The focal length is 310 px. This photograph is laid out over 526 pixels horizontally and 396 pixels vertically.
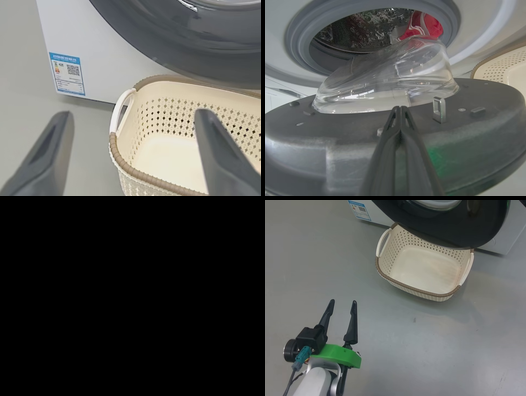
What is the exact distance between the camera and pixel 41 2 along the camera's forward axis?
526 millimetres

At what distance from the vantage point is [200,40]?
45.4cm

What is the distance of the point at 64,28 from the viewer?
552mm

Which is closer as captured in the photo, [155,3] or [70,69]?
[155,3]

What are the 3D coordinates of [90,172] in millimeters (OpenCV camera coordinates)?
(-73, 137, 576)

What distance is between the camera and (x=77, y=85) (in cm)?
64.5

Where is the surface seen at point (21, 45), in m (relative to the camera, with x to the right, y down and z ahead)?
(-0.294, -0.144, 0.838)

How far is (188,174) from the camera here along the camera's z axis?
1.874ft

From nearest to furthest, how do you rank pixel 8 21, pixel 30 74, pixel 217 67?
pixel 217 67, pixel 30 74, pixel 8 21

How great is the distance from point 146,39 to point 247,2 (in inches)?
5.91

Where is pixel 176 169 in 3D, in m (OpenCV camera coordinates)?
(0.085, 0.132, 0.576)

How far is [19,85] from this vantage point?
72.9 centimetres

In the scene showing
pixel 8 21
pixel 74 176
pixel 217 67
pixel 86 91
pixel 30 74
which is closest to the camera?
pixel 217 67

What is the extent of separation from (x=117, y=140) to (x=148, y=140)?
0.554 ft

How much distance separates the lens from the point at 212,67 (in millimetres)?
417

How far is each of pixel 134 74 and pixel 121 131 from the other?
6.07 inches

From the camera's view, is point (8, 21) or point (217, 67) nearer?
point (217, 67)

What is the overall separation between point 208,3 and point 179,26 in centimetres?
5.2

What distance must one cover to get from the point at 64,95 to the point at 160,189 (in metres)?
0.387

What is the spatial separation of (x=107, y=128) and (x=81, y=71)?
13.1 cm

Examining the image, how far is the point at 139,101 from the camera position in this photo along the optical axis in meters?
0.535

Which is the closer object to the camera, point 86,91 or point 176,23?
point 176,23

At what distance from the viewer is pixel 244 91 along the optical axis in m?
0.533
